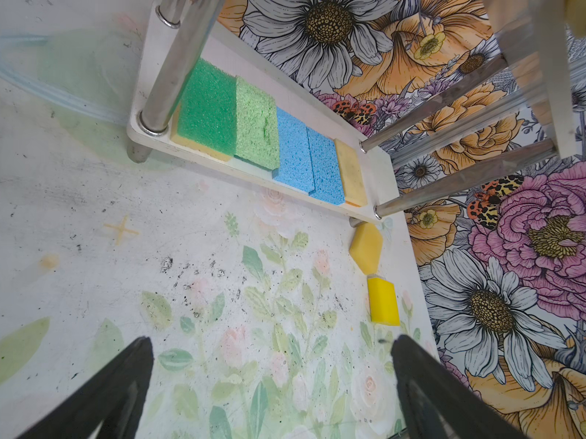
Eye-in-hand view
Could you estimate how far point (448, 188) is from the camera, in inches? 17.9 inches.
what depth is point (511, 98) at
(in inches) 29.5 inches.
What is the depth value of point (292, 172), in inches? 14.3 inches.
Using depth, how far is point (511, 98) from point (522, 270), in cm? 45.2 centimetres.
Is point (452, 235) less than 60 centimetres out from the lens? No.
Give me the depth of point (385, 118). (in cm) 79.9 centimetres.
